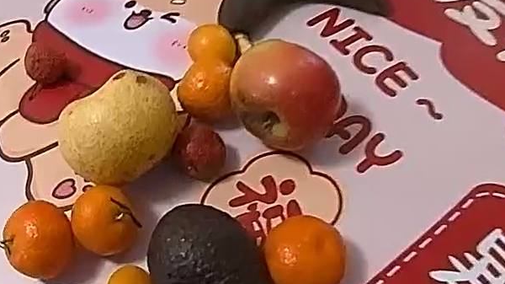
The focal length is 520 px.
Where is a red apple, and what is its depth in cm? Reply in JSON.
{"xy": [286, 94], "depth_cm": 28.1}
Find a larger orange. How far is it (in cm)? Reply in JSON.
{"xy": [305, 256], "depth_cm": 25.3}
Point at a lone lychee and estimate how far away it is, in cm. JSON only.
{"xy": [45, 62], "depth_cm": 34.8}
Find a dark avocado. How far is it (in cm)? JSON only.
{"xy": [210, 277], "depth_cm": 23.8}
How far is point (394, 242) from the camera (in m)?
0.289
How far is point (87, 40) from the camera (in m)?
0.388
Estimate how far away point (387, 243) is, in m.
0.289
